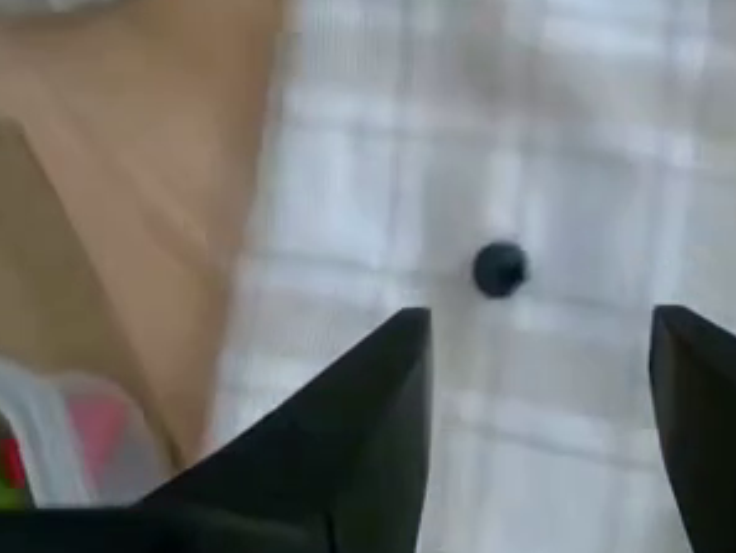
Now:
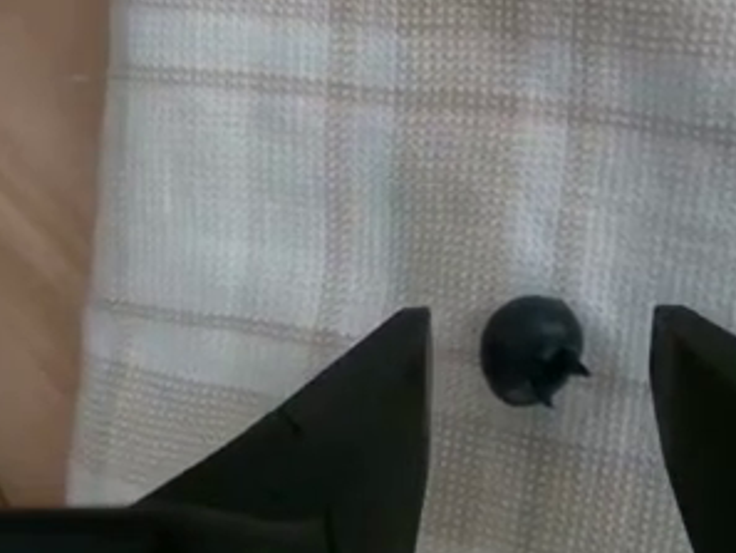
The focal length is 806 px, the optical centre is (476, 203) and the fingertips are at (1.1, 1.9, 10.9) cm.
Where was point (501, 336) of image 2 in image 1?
[483, 262]
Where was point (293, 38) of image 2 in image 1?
[378, 107]
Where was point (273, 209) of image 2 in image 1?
[360, 199]
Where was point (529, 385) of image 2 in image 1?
[498, 286]
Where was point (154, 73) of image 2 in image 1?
[300, 124]
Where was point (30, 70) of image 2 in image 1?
[203, 125]
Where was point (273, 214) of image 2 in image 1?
[360, 201]
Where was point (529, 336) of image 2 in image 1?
[498, 261]
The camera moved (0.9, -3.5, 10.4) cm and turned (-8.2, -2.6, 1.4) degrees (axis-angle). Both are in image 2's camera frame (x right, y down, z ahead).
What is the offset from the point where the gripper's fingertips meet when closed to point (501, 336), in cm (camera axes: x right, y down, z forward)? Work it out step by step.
Same point in image 1: (483, 262)
Lens distortion: small
Without the rotation = (483, 262) rotated by (8.2, 2.6, -1.4) degrees = (520, 146)
Shift in y = 146 - 336 = -190 px
Pixels from centre = 146 - 203 = -57 px
Depth = (focal length × move down - pixels from centre × move ahead) / shift = (806 × (-3.5) - (-57) × 10.4) / (-190) = (-2821 - (-592.8)) / (-190) = -2228.2 / (-190) = 11.7 cm
Right of the camera = (x - centre x) × depth / focal length = (501 - 476) × 11.7 / 806 = 0.4 cm
Down from the camera = (y - centre y) × depth / focal length = (336 - 203) × 11.7 / 806 = 1.9 cm
From the fingertips = (right, down, depth) - fingertips = (0.4, 1.9, 11.7) - (1.1, 1.9, 10.9) = (-0.7, 0.0, 0.8) cm
Between the fingers? maybe
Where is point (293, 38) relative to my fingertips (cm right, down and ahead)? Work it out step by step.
Same point in image 1: (378, 107)
Lens distortion: small
Without the rotation = (378, 107) rotated by (8.2, 2.6, -1.4) degrees = (409, -10)
Shift in x = 409 - 293 = 116 px
Pixels from centre = 409 - 476 = -67 px
Depth = (focal length × move right - pixels from centre × move ahead) / shift = (806 × 0.9 - (-67) × 10.4) / 116 = (725.4 - (-696.8)) / 116 = 1422.2 / 116 = 12.3 cm
Right of the camera = (x - centre x) × depth / focal length = (293 - 476) × 12.3 / 806 = -2.8 cm
Down from the camera = (y - centre y) × depth / focal length = (38 - 203) × 12.3 / 806 = -2.5 cm
From the fingertips = (right, down, depth) - fingertips = (-2.8, -2.5, 12.3) - (1.1, 1.9, 10.9) = (-3.9, -4.4, 1.4) cm
Between the fingers? no
